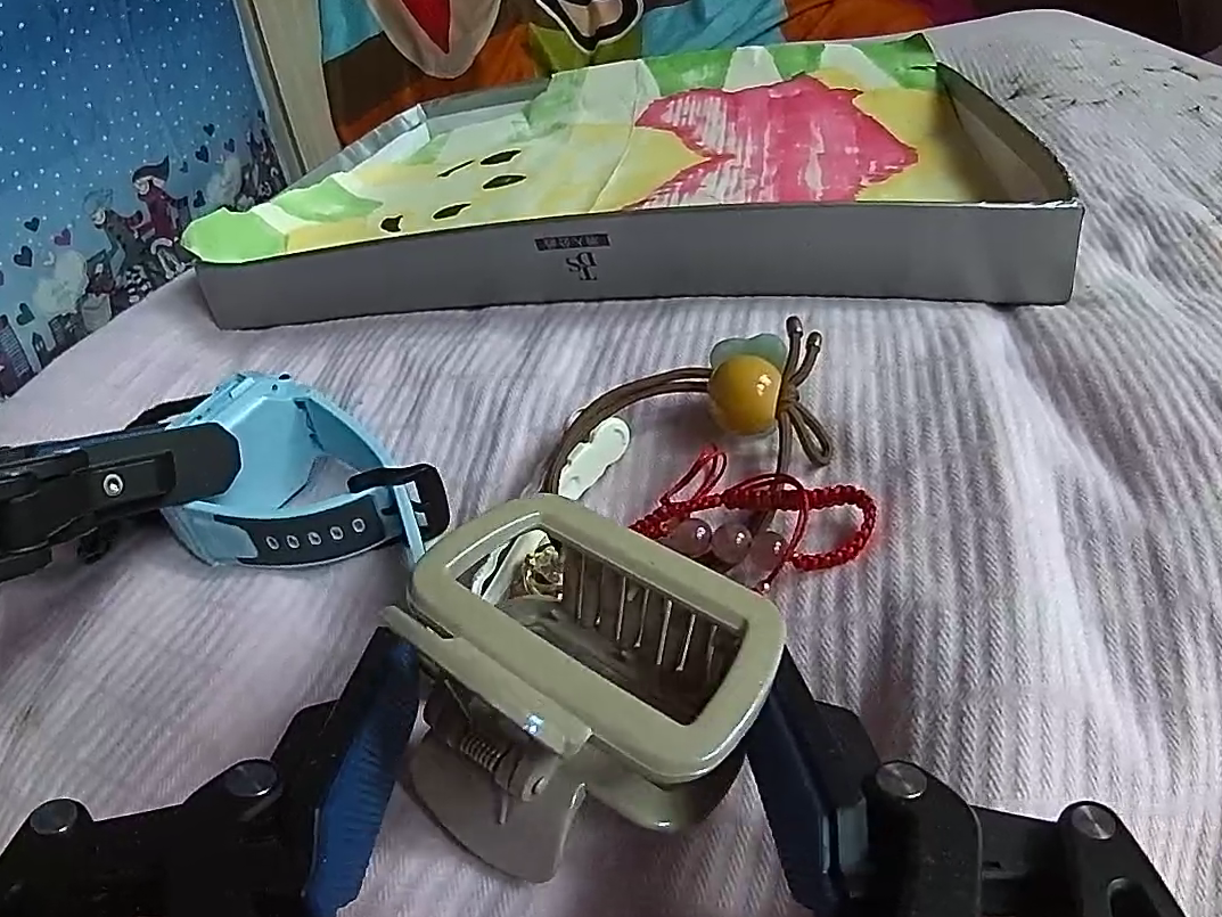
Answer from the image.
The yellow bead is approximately 0.6 inches in width.
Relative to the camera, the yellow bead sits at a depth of 5.9 inches.
